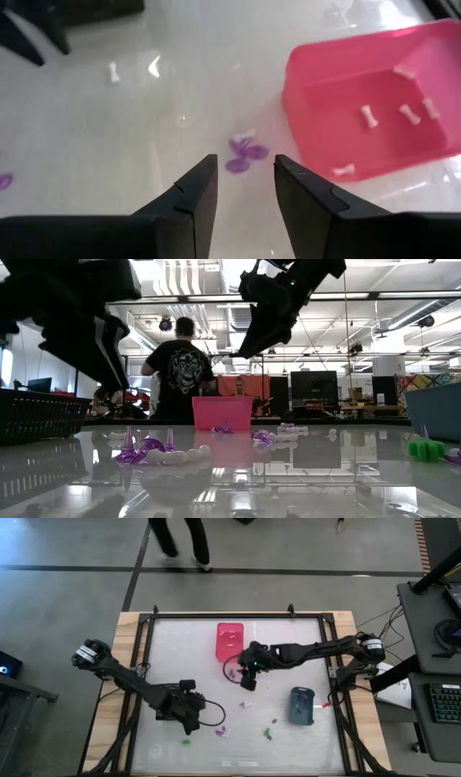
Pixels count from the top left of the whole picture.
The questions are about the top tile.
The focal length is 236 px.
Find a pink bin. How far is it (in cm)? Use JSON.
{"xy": [439, 150], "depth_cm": 24.7}
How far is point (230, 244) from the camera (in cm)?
21.7
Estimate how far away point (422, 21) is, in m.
0.313
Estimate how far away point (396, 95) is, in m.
0.269
